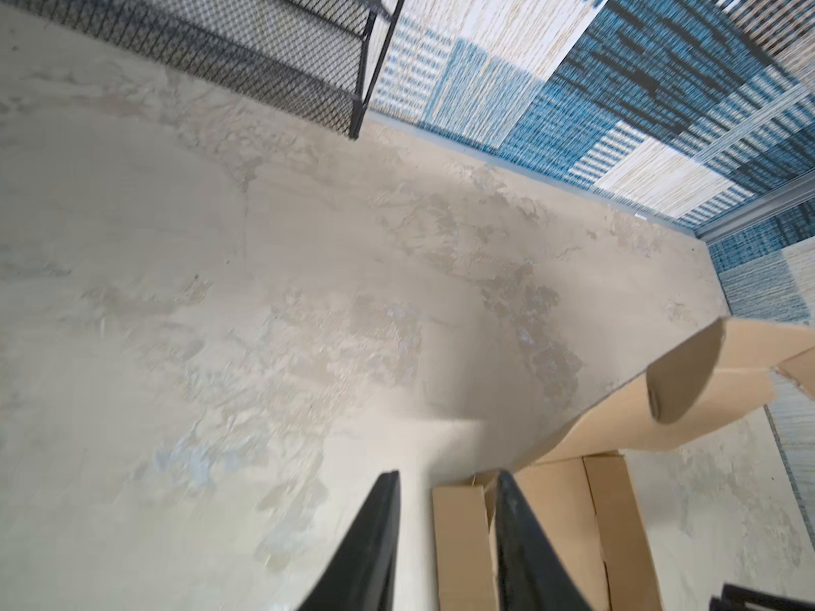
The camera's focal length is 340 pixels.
Does reaching the brown corrugated cardboard box located at (602, 548) mean moving the hand left or right? Tell me briefly.
I'm going with right.
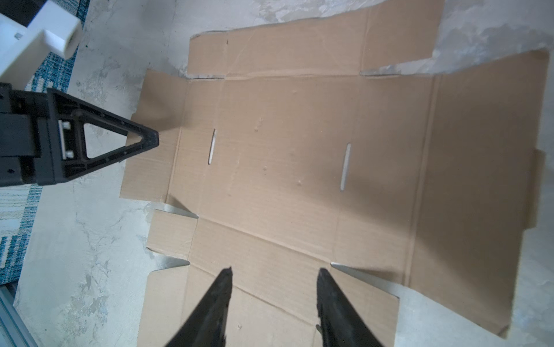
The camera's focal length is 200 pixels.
Does reaching the brown corrugated cardboard box located at (378, 175) mean moving the hand left or right? Tell me briefly.
I'm going with right.
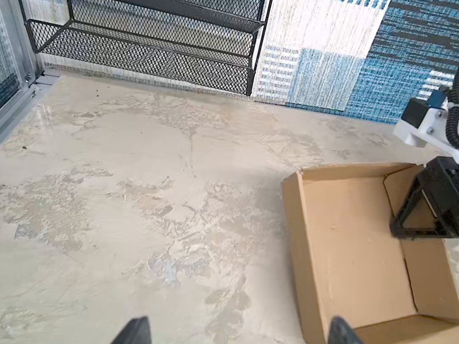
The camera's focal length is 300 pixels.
Does reaching the brown corrugated cardboard box located at (377, 280) mean moving the hand left or right? Tell me briefly.
I'm going with right.
